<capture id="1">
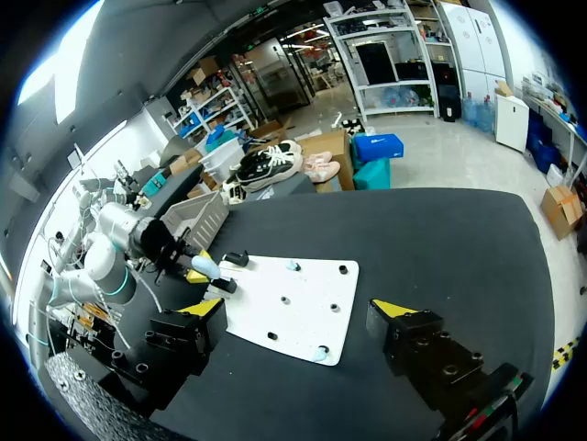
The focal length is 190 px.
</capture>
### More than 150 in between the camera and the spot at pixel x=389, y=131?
no

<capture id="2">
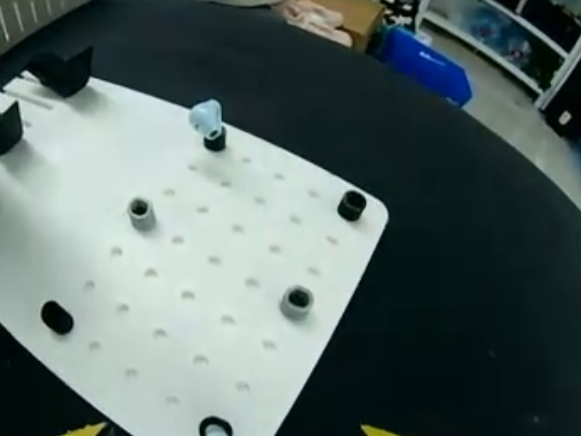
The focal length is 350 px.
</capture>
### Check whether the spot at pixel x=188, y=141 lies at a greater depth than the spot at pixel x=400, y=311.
yes

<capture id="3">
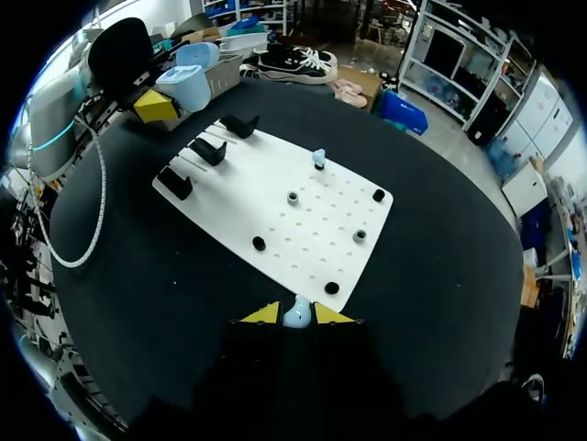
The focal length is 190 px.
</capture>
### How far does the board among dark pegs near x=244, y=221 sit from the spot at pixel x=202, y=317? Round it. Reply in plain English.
About 4 in, straight-line.

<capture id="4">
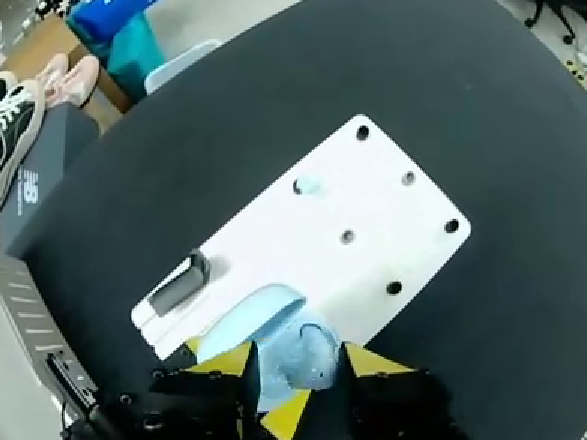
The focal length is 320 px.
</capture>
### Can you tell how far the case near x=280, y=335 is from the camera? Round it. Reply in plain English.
Around 4 in.

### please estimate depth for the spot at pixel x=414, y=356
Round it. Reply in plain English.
10 in from the camera.

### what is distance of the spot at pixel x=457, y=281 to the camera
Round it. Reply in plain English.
I'd say 11 in.

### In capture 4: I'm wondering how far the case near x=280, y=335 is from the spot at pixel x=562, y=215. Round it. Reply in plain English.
approx 14 in

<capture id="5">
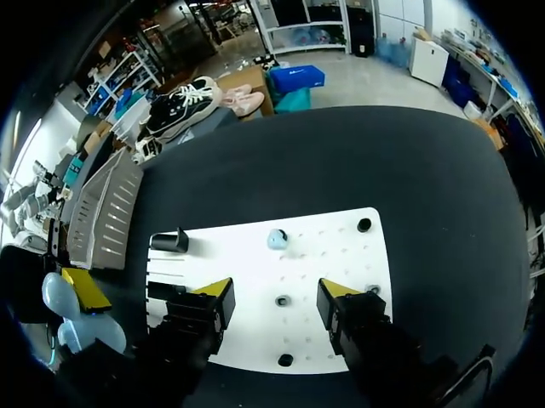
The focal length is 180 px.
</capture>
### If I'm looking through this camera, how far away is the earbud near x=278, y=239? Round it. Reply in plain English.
It's about 5 in away.

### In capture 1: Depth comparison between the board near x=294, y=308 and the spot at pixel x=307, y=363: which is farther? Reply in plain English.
Probably the board near x=294, y=308.

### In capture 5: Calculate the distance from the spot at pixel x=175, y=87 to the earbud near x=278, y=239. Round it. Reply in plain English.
~110 in

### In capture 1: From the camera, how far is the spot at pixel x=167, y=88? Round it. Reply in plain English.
It's 120 in away.

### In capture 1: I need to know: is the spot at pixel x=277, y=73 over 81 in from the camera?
yes

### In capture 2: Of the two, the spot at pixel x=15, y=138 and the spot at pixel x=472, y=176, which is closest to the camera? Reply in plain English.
The spot at pixel x=15, y=138 is closest.

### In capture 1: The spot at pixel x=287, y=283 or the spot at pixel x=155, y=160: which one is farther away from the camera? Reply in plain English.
I'd go with the spot at pixel x=155, y=160.

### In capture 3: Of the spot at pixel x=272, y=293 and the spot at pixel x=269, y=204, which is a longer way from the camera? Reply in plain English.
The spot at pixel x=269, y=204 is the more distant one.

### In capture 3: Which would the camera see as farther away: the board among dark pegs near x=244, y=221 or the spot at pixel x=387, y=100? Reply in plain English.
The spot at pixel x=387, y=100 lies farther out.

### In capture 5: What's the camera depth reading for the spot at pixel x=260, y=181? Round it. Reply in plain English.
9 in.

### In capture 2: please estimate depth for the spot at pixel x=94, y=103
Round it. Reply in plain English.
I'd estimate 8 in.

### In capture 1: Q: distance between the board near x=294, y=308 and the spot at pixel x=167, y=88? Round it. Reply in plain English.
I'd say 224 in.

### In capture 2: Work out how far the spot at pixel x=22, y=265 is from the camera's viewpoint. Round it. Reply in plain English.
I'd say 5 in.

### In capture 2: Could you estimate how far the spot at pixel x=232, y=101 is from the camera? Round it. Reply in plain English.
Roughly 9 in.

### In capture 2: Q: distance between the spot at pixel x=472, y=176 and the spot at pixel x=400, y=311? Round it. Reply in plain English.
I'd say 5 in.

